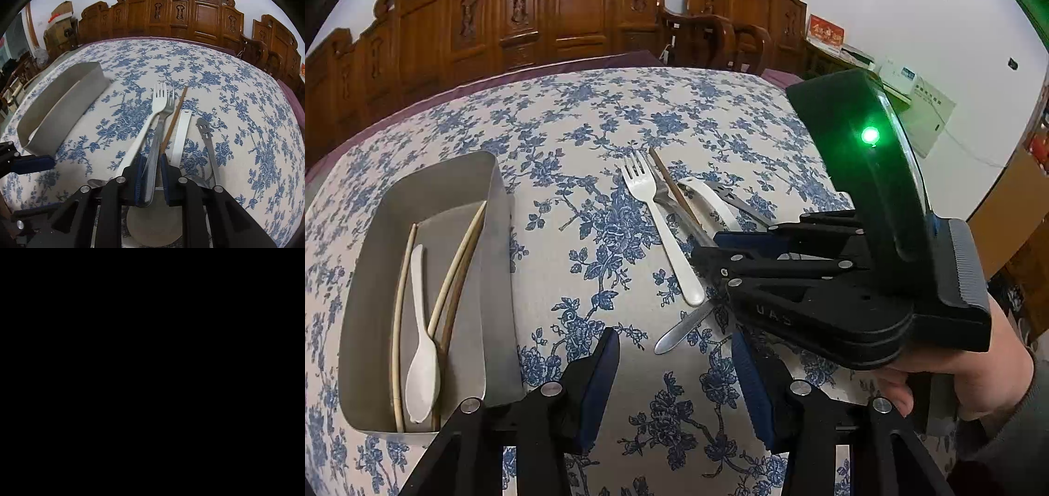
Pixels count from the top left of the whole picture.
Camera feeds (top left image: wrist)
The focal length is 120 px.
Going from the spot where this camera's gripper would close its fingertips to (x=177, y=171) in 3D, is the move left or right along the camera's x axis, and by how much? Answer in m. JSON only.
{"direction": "right", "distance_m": 0.021}

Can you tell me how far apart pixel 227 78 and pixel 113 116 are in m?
0.273

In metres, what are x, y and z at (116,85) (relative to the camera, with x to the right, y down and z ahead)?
(-0.072, -0.088, 0.221)

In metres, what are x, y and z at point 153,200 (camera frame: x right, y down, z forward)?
(0.002, 0.075, 0.107)

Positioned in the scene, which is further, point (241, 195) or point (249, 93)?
point (249, 93)

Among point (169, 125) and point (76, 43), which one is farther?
point (76, 43)

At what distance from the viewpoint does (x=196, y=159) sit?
0.424 ft

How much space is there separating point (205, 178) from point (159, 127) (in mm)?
87

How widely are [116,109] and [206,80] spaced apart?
19.3 cm

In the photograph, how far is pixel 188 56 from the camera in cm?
29.5

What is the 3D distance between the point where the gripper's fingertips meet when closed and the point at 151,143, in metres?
0.024

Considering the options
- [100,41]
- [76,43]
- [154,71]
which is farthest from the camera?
[76,43]

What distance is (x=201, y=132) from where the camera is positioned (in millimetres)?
149

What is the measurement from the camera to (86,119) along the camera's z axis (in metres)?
0.176

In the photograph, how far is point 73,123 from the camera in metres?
0.168

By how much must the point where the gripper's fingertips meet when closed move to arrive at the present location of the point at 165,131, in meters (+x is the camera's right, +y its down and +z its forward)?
(0.017, -0.033, 0.024)

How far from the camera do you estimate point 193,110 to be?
17.1cm

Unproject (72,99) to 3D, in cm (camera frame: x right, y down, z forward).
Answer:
(-12.5, -4.6, 14.9)

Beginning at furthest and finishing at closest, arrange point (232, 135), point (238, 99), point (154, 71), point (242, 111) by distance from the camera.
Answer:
1. point (154, 71)
2. point (238, 99)
3. point (242, 111)
4. point (232, 135)

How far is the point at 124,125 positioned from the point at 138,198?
0.365ft

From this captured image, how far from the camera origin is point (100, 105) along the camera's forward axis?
19.1 cm

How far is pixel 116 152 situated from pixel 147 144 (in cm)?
4.0

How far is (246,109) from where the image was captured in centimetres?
17.0

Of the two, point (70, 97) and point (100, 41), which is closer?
point (70, 97)

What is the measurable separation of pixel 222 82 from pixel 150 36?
1.040 metres

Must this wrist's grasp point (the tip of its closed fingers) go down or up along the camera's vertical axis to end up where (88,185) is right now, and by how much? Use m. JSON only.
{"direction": "down", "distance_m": 0.032}

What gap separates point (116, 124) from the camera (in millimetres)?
166
